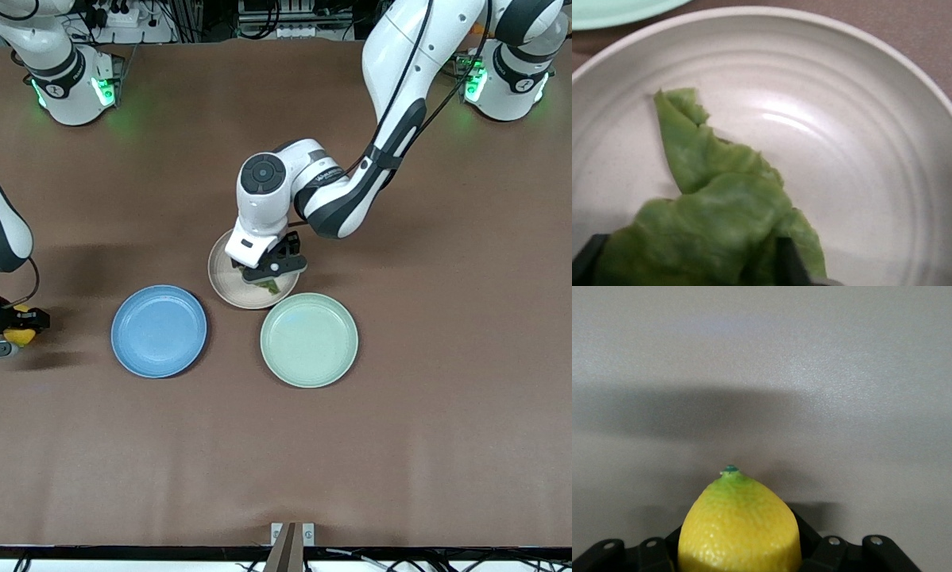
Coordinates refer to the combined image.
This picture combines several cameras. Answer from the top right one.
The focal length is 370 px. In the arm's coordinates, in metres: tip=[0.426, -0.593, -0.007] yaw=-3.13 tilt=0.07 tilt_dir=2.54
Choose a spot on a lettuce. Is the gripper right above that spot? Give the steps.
Lettuce: at (713, 262)
Going straight down, the gripper lands at: (692, 261)
Offset right in the picture ≈ 0.008 m
Offset up in the picture ≈ 0.015 m
Picture right, in the arm's axes = (cos(yaw), sin(yaw)) = (cos(-3.13), sin(-3.13)) = (-1.000, -0.012)
Picture up, in the arm's axes = (-sin(yaw), cos(yaw)) = (0.012, -1.000)
Move = offset right × picture right + offset up × picture up = 0.008 × (-1.000, -0.012) + 0.015 × (0.012, -1.000) = (-0.008, -0.015) m
Goal = tip + move = (0.426, -0.593) + (-0.008, -0.015) = (0.418, -0.608) m
Distance to move = √((-0.008)² + (-0.015)²) = 0.017 m
Lined up (within 0.02 m)? 0.017 < 0.02, so yes
